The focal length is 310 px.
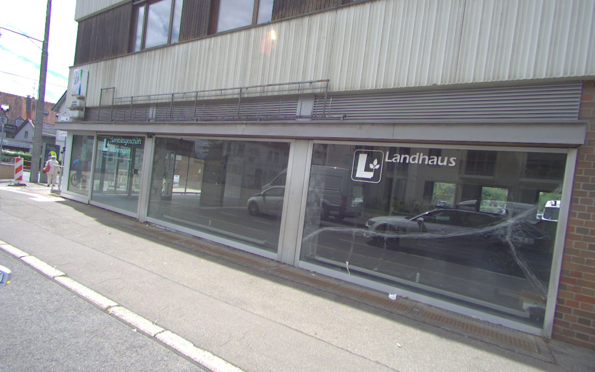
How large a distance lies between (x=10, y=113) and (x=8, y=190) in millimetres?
68090

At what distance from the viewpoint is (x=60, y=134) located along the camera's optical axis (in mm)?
41944

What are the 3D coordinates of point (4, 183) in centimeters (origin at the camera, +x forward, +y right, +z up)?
(1644, -1584, 56)

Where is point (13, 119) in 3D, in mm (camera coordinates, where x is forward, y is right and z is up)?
(60365, -56346, 14244)

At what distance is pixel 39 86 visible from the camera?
63.2 ft

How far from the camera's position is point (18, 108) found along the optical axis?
6246 centimetres

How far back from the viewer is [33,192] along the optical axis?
40.0ft

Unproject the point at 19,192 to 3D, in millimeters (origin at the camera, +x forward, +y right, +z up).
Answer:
(11755, -10718, 85)

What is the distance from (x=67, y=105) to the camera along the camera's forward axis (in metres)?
41.6

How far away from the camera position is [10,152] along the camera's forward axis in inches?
1330

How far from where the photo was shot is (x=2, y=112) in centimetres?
5987

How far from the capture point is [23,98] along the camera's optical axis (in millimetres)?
64410

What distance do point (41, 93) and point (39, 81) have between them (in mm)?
713

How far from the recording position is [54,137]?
42.5 metres

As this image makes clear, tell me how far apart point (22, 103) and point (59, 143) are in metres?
34.6
